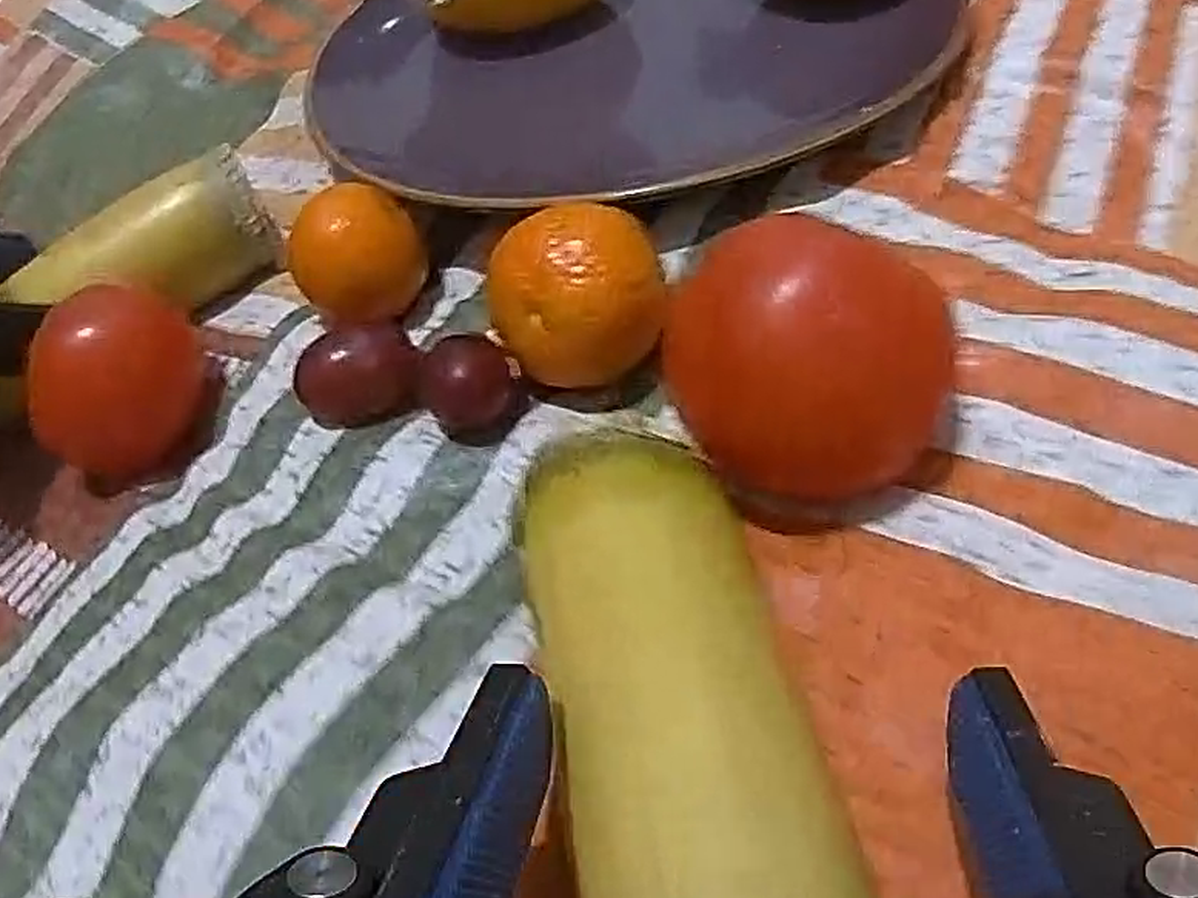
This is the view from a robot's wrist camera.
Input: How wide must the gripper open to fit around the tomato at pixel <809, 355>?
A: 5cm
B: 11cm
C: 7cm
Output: A
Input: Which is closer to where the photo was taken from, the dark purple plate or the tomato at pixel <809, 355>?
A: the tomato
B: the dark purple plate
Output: A
